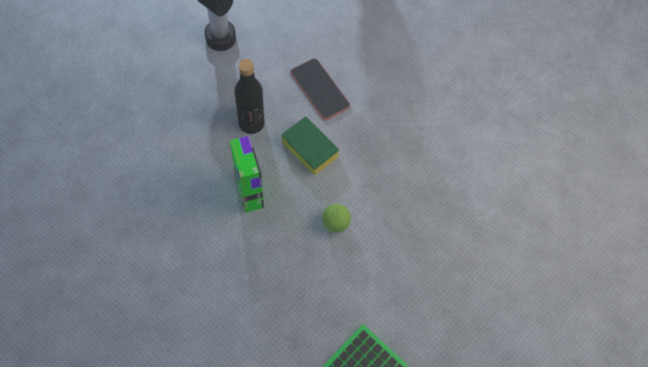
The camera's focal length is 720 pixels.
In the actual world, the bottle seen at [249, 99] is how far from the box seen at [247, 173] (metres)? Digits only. 0.19
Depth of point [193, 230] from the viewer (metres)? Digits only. 1.54
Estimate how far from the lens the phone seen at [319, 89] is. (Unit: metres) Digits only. 1.69
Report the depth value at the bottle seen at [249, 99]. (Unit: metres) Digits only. 1.51
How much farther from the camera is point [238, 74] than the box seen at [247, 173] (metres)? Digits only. 0.31
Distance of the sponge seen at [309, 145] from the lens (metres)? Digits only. 1.59
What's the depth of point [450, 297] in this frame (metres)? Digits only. 1.50
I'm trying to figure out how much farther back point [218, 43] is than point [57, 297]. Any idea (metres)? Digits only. 0.24
